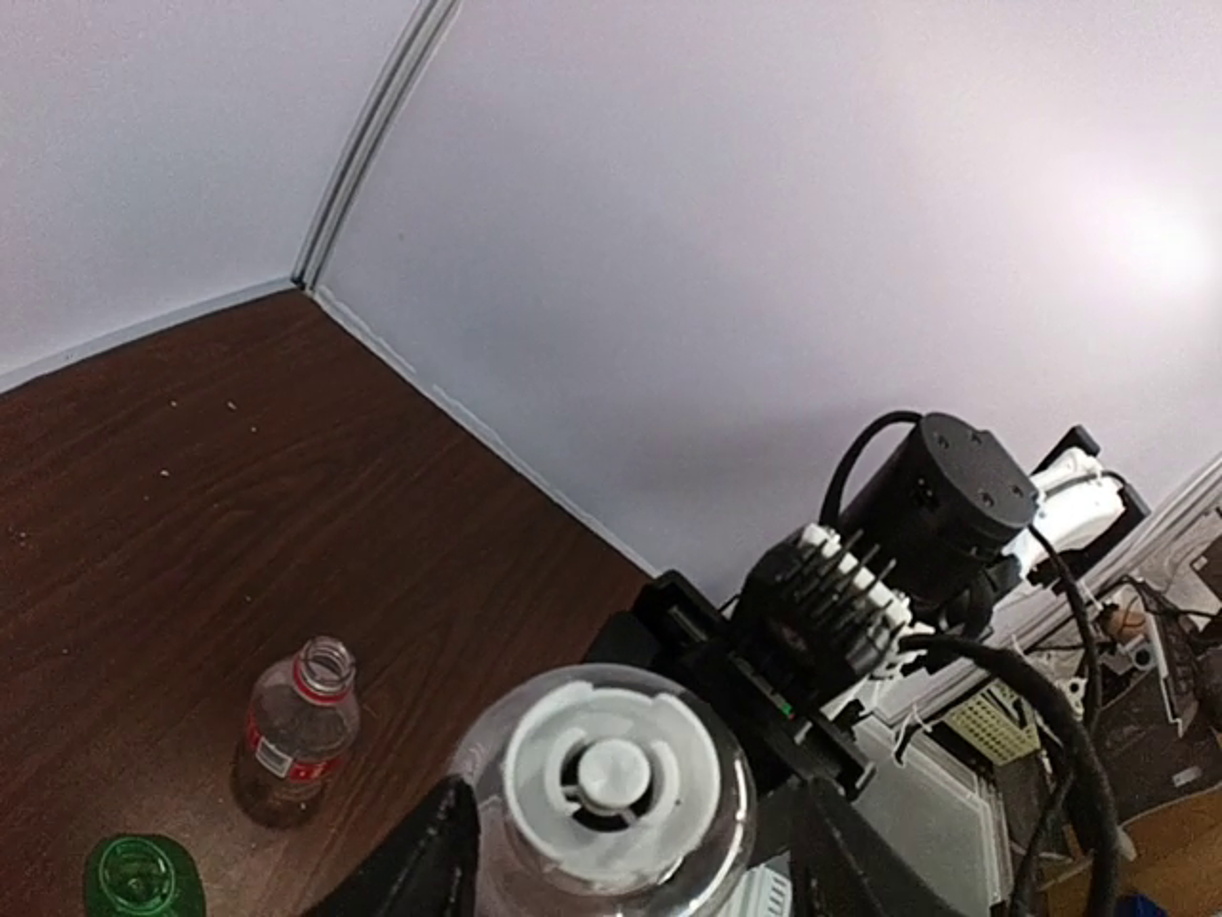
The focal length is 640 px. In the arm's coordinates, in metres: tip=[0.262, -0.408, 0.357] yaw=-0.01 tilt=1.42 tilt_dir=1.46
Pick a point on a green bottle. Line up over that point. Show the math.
Green bottle: pixel (138, 874)
Where the gripper would land: (635, 811)
Gap right in the picture ≈ -0.093 m
Gap up in the picture ≈ -0.001 m
Picture right, in the arm's axes = (cos(yaw), sin(yaw)) = (cos(-0.01), sin(-0.01)) = (1.000, -0.010)
Picture up, in the arm's axes = (-sin(yaw), cos(yaw)) = (0.010, 1.000)
Move = gap right * picture right + gap up * picture up = -0.093 * (1.000, -0.010) + (-0.001) * (0.010, 1.000) = (-0.093, 0.000) m
Target = tip + move = (0.262, -0.408) + (-0.093, 0.000) = (0.169, -0.408) m
Length of the move = sqrt((-0.093)^2 + 0.000^2) = 0.093 m
Lined up to begin with (within 0.02 m)? 0.093 >= 0.02, so no
